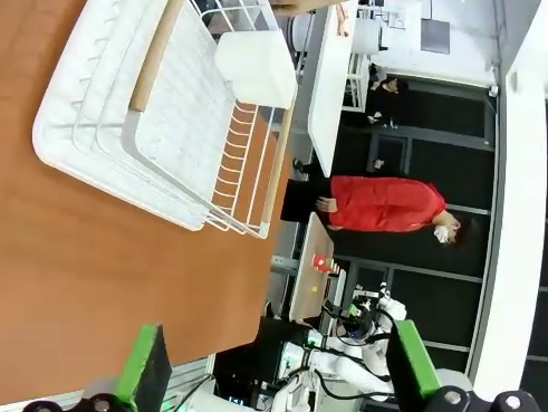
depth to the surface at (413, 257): 475.4 centimeters
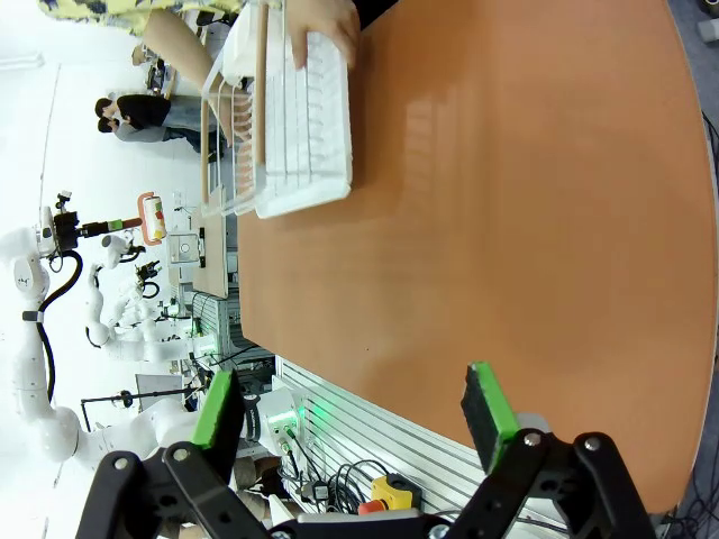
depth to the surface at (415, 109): 53.1 centimeters
